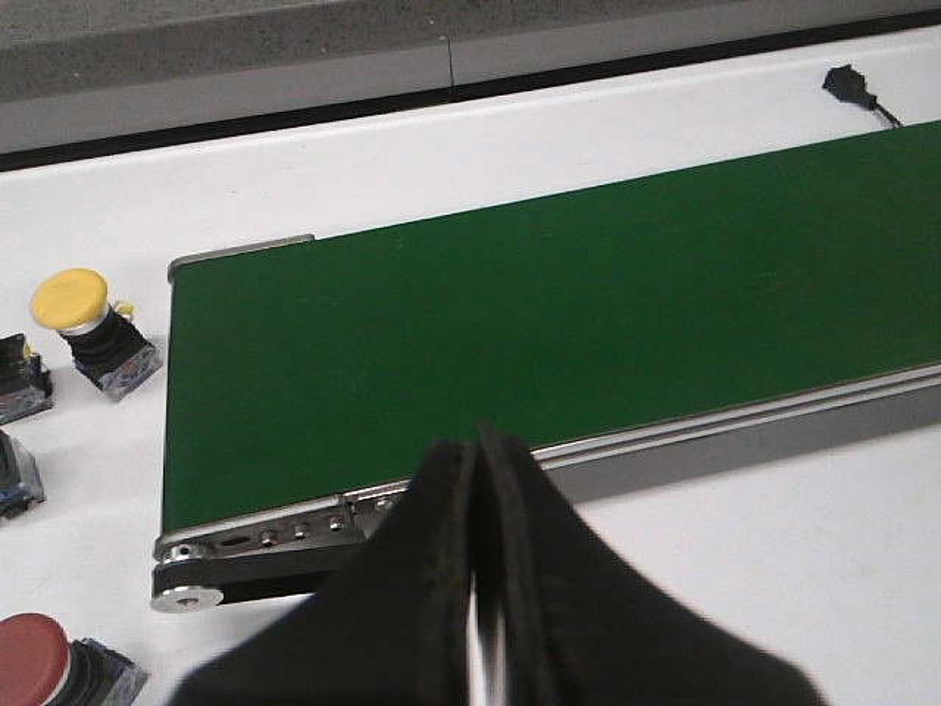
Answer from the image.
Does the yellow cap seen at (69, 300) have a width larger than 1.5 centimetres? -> yes
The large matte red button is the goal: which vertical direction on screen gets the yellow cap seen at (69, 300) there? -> down
